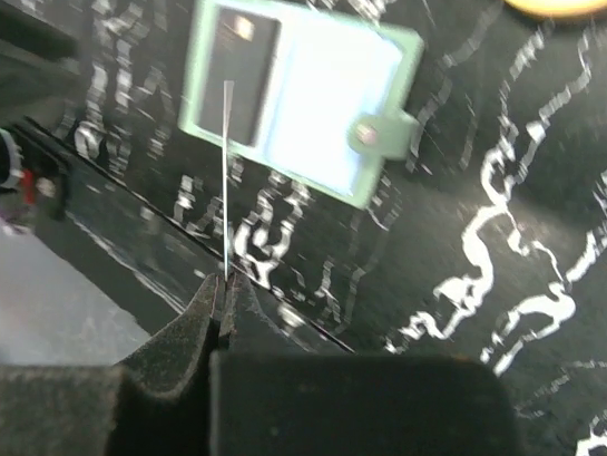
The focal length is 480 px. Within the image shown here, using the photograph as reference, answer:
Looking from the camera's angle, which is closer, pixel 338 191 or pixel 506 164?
pixel 506 164

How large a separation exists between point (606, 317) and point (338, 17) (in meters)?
0.216

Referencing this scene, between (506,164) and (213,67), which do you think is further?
(213,67)

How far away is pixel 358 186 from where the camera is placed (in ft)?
0.992

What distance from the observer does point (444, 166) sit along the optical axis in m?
0.279

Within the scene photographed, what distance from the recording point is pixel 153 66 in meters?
0.375

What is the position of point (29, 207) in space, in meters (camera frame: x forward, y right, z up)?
(0.520, -0.313, 0.023)

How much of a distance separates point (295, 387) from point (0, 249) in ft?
2.223

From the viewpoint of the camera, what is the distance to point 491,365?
0.957ft

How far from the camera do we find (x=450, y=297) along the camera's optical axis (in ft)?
0.967

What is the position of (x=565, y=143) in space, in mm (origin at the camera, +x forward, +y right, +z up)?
(248, 126, 41)

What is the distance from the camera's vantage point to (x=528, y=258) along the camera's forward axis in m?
0.268

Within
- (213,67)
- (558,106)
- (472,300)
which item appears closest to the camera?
(558,106)

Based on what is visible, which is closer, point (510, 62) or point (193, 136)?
point (510, 62)

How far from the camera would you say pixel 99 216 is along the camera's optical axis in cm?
46.0

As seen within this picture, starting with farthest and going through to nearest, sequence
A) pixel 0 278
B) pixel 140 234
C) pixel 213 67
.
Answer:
pixel 0 278
pixel 140 234
pixel 213 67

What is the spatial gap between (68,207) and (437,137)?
38.2 centimetres

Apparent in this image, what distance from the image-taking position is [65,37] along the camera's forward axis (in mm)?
305

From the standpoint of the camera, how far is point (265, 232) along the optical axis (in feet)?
1.163

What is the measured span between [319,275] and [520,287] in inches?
4.92

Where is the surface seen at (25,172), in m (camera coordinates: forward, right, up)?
(0.499, -0.306, 0.061)

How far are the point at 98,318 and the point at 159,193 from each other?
0.185 meters

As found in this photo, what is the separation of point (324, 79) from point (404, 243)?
11.0cm
